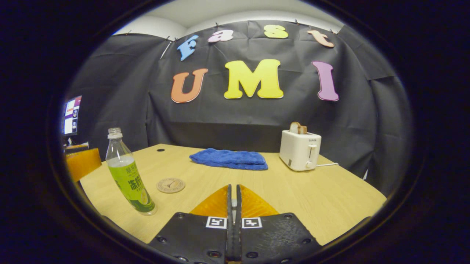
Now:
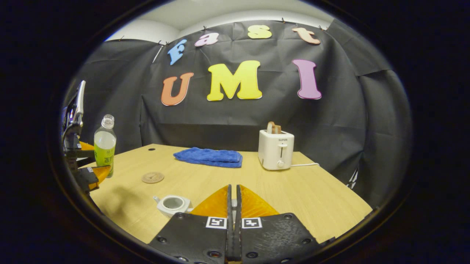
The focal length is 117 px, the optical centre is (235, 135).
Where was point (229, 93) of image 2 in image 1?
[249, 91]
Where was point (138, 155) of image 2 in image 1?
[146, 157]
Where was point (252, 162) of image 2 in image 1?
[276, 163]
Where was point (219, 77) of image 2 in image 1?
[237, 74]
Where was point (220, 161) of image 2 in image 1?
[245, 163]
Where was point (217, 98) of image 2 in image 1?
[235, 96]
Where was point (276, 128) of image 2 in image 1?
[301, 128]
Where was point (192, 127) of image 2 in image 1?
[207, 126]
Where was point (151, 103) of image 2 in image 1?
[159, 100]
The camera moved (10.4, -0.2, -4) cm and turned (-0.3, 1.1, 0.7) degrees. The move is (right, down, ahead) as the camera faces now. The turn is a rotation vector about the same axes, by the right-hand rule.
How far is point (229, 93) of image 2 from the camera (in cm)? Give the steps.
In image 1: (249, 91)
Lens distortion: too large to triangulate
Estimated depth ≈ 68.7 cm
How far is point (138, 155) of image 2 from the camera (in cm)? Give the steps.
In image 1: (146, 157)
Lens distortion: too large to triangulate
Estimated depth ≈ 53.2 cm
